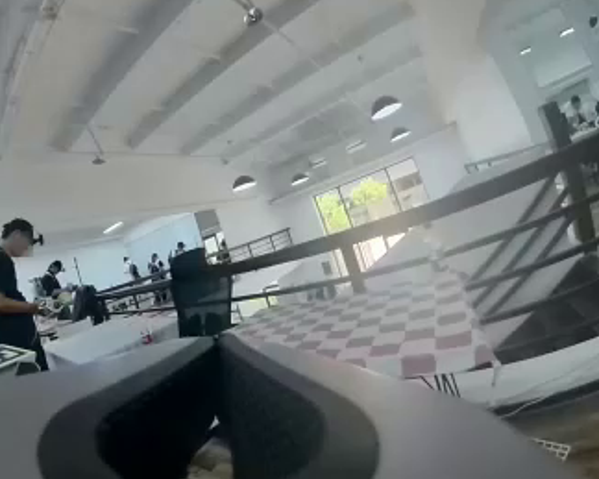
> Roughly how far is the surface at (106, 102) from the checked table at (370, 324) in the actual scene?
4.37 meters.
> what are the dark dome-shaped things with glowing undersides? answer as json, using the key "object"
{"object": "hanging ceiling lamps"}
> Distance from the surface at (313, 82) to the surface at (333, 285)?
4.75 meters.
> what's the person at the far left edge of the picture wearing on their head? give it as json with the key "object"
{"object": "dark cap or headgear"}
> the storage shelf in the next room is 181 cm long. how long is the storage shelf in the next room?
181 cm
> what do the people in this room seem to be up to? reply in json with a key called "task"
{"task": "working at tables, some wearing caps or headgear"}
